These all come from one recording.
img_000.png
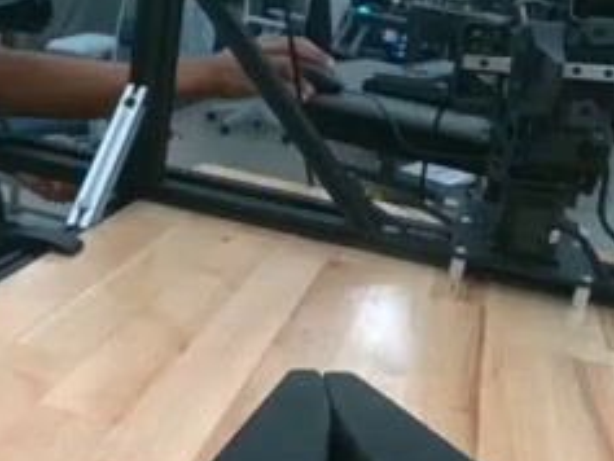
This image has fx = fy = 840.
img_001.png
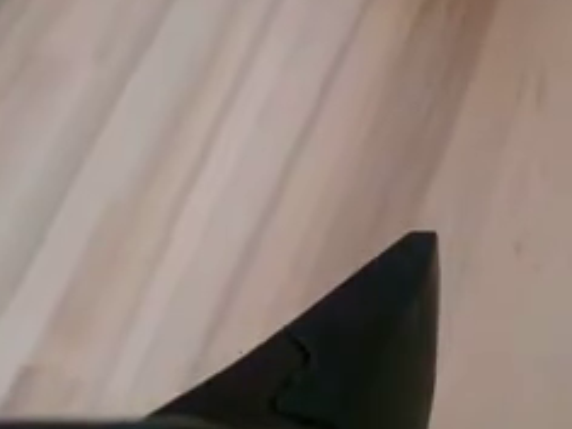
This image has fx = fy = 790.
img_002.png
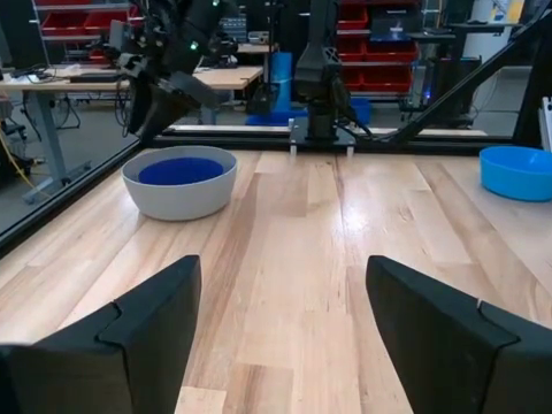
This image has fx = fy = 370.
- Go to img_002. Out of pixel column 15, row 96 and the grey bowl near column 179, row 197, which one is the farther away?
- Pixel column 15, row 96.
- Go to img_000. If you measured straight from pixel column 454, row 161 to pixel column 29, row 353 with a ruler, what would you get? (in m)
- Around 0.778 m.
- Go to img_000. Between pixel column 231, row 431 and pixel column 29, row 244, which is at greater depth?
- Pixel column 29, row 244.
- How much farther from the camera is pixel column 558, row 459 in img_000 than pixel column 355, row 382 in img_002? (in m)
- 0.205 m.
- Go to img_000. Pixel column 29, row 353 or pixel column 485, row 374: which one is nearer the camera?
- Pixel column 29, row 353.
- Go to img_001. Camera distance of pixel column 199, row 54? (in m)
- Around 0.308 m.
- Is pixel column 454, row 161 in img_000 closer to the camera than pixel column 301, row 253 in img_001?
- No.
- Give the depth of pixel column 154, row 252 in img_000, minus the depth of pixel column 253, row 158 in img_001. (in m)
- 0.423 m.
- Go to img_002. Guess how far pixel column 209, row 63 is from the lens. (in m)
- Around 2.650 m.
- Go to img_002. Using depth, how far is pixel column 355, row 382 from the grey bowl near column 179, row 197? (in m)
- Around 0.300 m.
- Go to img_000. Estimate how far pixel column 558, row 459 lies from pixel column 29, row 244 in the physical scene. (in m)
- Around 0.420 m.
